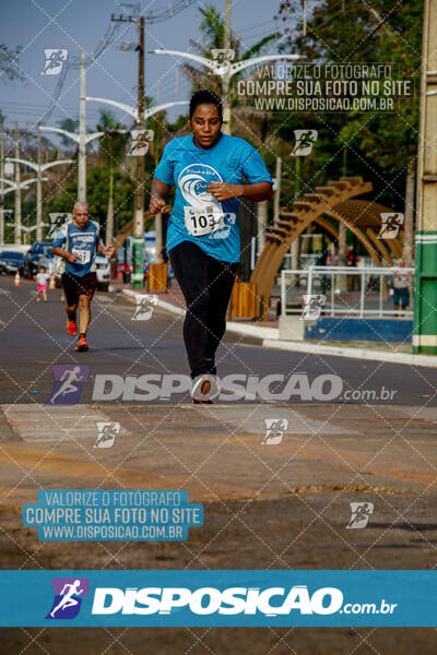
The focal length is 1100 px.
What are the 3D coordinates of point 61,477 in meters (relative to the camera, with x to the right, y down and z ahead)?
(-0.69, 0.66, 4.80)

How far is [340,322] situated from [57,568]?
58.0 feet

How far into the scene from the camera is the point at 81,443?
574cm

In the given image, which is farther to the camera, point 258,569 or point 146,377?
point 146,377

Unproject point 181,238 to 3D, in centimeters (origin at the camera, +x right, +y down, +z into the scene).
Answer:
(-23, -57, 698)

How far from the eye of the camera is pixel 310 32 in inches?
1829

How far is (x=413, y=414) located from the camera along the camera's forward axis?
768 centimetres

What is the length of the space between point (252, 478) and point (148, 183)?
187ft

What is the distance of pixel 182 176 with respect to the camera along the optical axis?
679 centimetres

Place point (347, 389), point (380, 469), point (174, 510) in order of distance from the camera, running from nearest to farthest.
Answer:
point (174, 510)
point (380, 469)
point (347, 389)

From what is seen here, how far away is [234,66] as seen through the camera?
1104 inches

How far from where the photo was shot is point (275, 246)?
92.6 feet

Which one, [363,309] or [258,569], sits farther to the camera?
[363,309]

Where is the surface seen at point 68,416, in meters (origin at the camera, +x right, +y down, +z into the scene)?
(-0.95, 0.57, 6.97)

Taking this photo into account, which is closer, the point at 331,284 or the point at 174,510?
the point at 174,510

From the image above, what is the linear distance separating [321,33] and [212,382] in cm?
4197

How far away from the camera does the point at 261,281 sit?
27.3 metres

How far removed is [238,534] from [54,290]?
3874cm

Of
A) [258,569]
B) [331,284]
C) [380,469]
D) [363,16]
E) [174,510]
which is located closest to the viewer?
[258,569]

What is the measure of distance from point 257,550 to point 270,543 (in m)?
0.11

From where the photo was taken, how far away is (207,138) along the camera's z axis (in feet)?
22.0

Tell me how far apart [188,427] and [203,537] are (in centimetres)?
250

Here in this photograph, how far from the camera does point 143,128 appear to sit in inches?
1686
